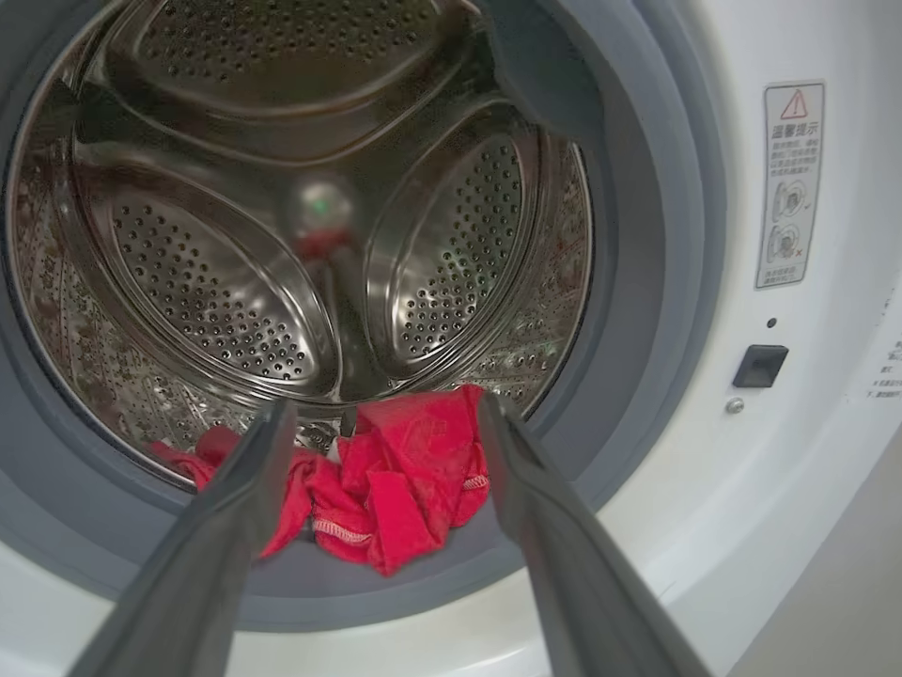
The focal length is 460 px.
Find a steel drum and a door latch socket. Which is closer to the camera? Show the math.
Steel drum: at (224, 273), depth ≈ 50.6 cm
Door latch socket: at (757, 365), depth ≈ 20.8 cm
Compare the depths: 20.8 < 50.6
Closer to the camera: door latch socket
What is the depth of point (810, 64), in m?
0.150
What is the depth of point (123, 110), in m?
0.412
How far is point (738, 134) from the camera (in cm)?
15.9
